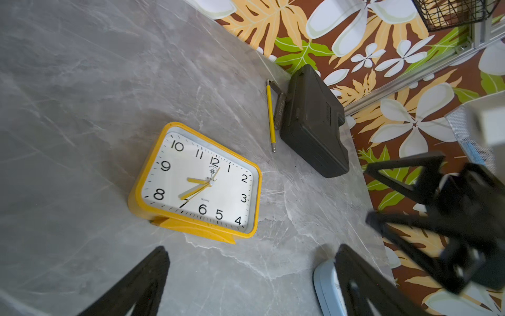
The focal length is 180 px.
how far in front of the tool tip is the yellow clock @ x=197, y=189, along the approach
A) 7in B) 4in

B

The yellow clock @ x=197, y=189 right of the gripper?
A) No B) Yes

A

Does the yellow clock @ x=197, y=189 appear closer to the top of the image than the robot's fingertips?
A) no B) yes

B

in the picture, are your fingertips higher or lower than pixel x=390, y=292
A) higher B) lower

A

